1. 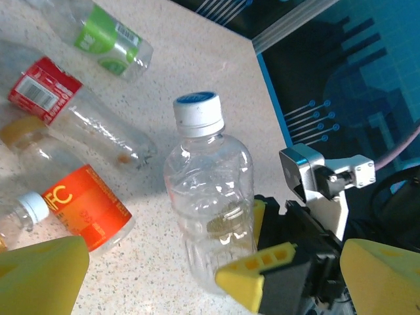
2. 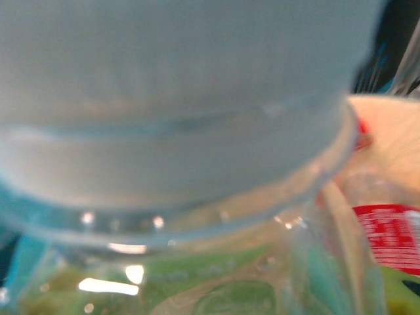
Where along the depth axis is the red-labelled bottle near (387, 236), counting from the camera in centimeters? 13.6cm
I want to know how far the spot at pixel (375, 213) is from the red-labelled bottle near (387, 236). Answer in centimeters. 1.4cm
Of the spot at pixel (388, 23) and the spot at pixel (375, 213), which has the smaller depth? the spot at pixel (375, 213)
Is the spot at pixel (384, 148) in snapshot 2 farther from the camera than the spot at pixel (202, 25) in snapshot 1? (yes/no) no
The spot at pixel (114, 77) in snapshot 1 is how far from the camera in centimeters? 39.3cm
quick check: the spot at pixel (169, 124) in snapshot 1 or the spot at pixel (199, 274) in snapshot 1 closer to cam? the spot at pixel (199, 274) in snapshot 1
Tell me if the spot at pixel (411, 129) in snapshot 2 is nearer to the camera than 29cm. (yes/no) yes
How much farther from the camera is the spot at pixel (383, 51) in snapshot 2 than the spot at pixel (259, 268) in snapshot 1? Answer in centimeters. 24.2cm
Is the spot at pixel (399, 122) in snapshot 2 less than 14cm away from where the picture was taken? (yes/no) no
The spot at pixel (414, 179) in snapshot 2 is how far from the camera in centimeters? 21.9cm
